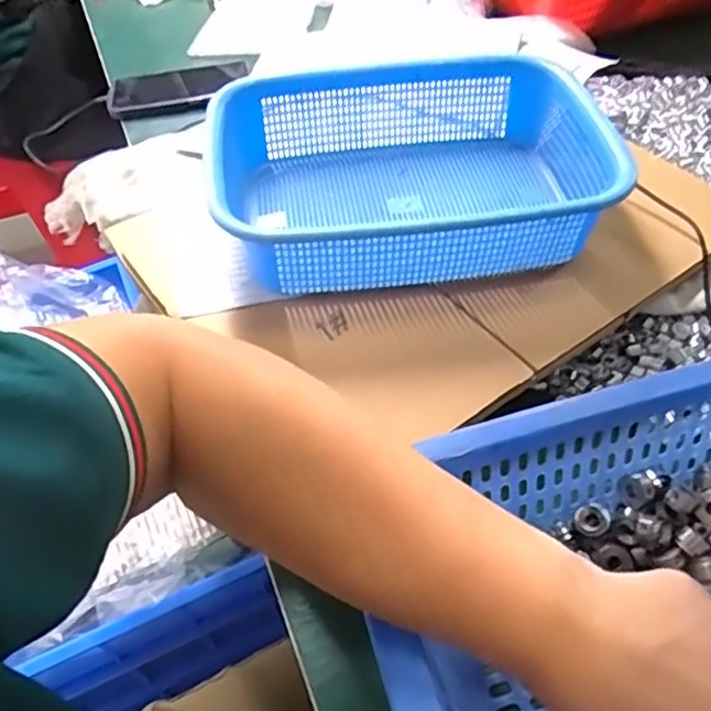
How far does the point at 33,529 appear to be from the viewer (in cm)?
22.6

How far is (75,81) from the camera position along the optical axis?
1282mm

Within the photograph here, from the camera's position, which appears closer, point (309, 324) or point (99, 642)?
point (309, 324)

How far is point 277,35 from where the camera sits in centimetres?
99.8

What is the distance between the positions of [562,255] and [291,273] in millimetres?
194

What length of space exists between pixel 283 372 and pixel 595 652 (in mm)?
175

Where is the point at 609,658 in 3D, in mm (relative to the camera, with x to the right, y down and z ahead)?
(99, 118, 264)

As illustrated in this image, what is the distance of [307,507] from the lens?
28.1cm

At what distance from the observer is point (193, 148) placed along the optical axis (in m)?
0.673

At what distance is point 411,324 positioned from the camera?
1.539 ft

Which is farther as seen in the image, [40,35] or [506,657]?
[40,35]

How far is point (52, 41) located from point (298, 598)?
117.9 centimetres

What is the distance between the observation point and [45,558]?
0.233m

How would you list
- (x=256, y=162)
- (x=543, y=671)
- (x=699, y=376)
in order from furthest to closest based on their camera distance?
(x=256, y=162)
(x=699, y=376)
(x=543, y=671)

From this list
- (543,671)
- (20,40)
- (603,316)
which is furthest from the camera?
(20,40)

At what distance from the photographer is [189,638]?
2.753 ft

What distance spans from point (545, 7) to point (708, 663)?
0.700 metres

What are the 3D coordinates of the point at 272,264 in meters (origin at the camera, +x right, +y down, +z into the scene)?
(-0.055, -0.060, 0.446)

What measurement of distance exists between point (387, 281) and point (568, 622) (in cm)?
26.4

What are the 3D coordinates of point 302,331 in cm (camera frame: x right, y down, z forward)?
(-3.6, -1.6, 46.1)

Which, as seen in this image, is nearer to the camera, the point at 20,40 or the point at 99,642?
the point at 99,642

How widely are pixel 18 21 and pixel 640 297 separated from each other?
1.147m

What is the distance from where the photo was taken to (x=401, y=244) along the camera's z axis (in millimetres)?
437
